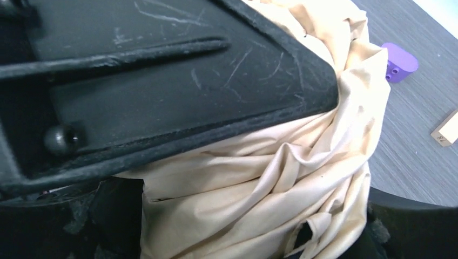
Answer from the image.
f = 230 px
Operator: How far off is the cloth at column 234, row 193 from the hand's fingertips?
Robot: roughly 8.7 cm
